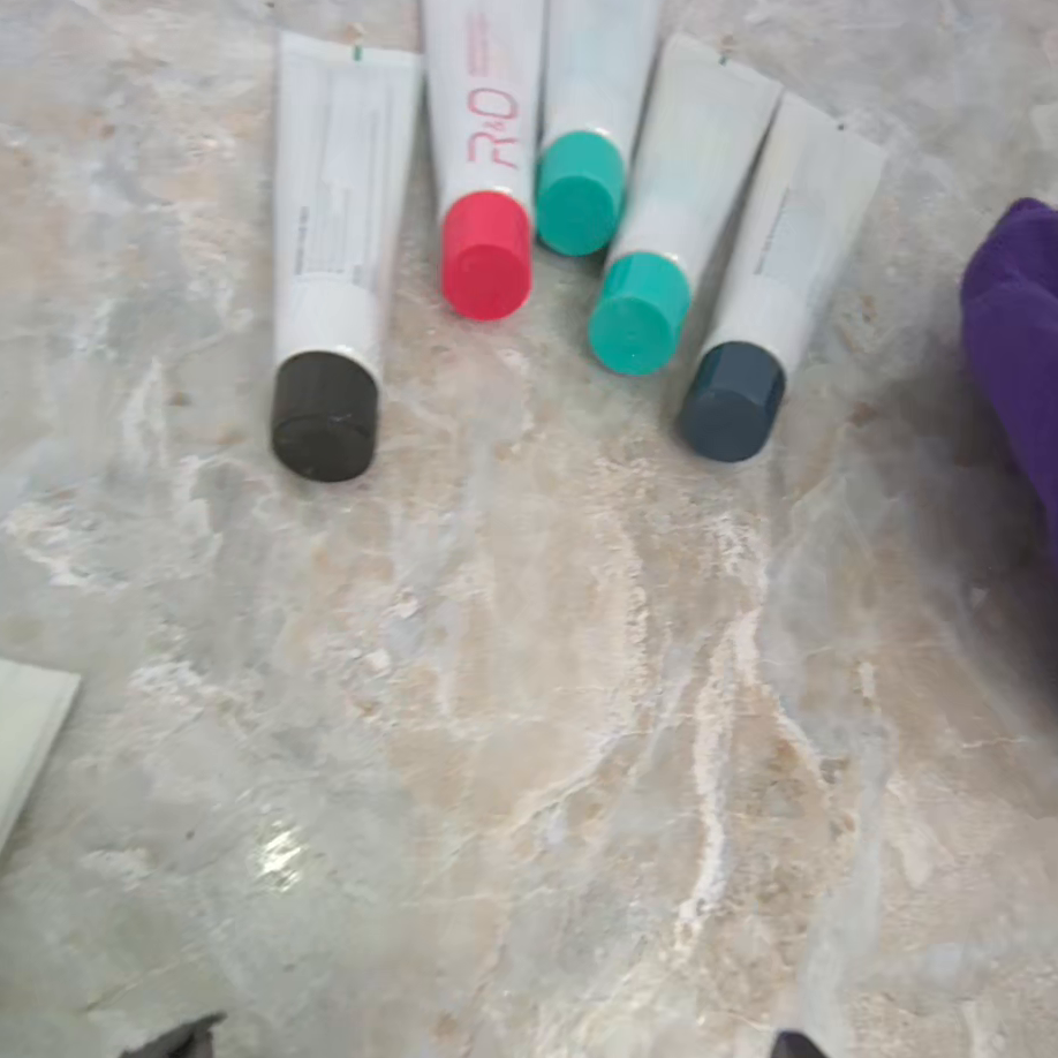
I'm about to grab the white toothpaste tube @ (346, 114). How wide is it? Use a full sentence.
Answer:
A gripper closing on the white toothpaste tube @ (346, 114) needs an opening of about 1.3 inches.
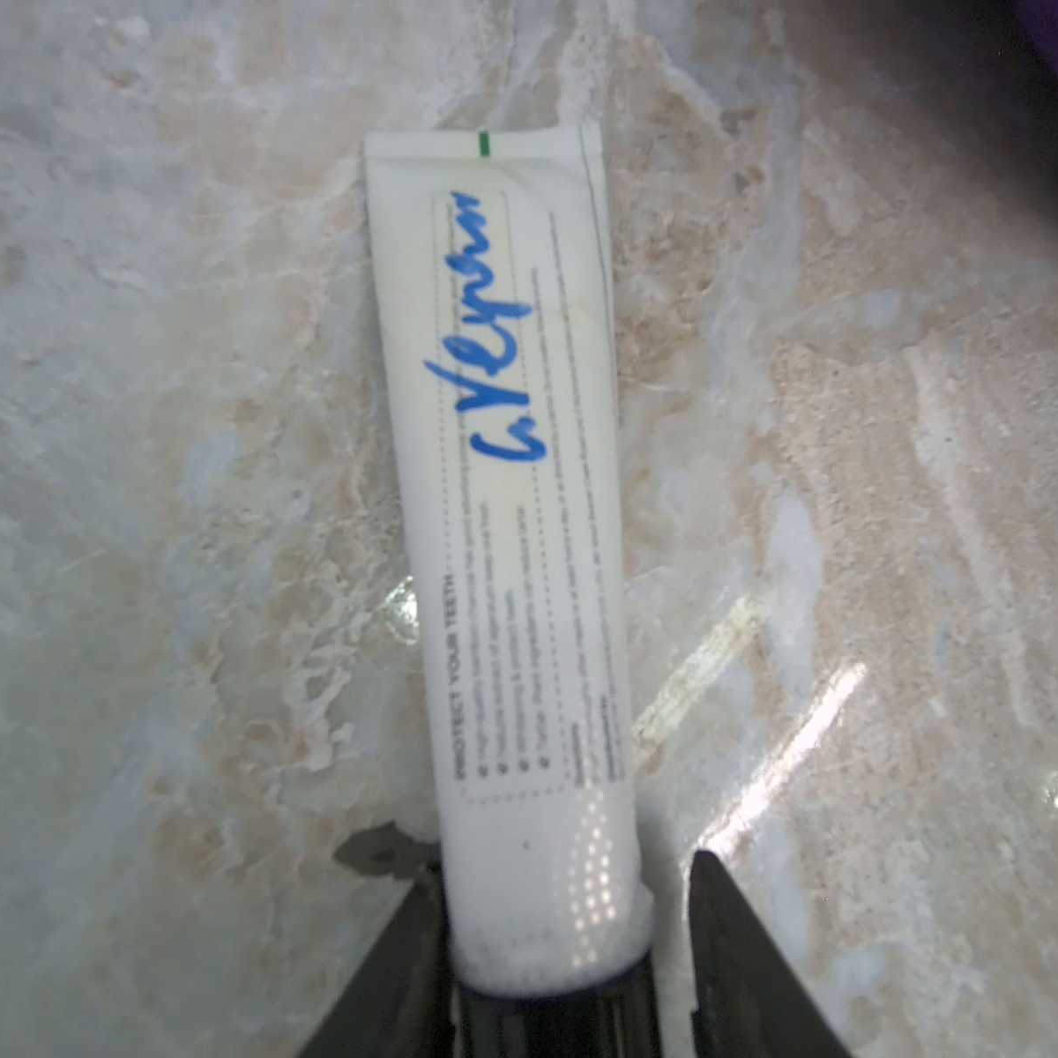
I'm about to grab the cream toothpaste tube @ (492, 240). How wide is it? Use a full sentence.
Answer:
A gripper closing on the cream toothpaste tube @ (492, 240) needs an opening of about 1.3 inches.
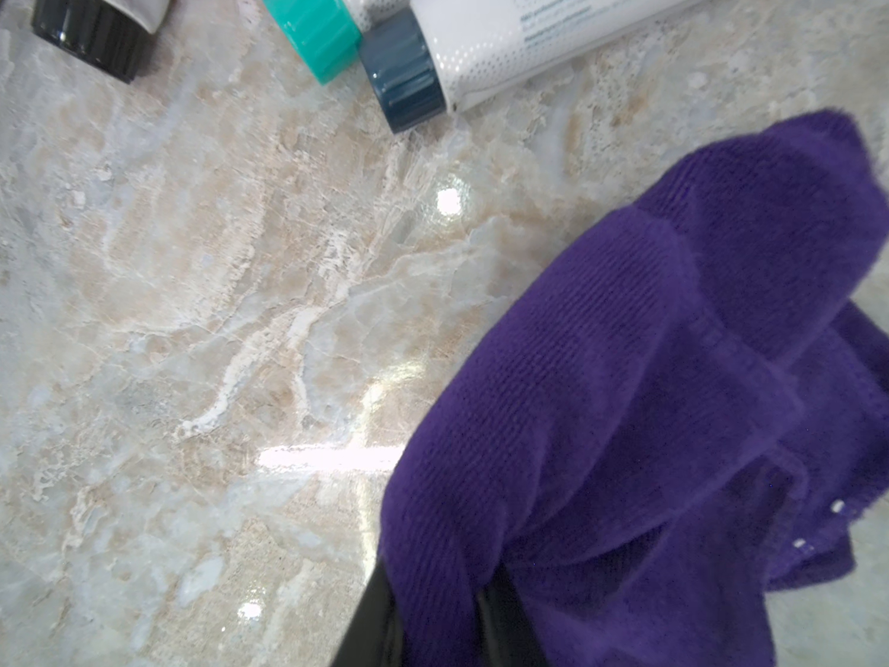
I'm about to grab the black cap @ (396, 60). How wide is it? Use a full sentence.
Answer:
A gripper closing on the black cap @ (396, 60) needs an opening of about 0.7 inches.
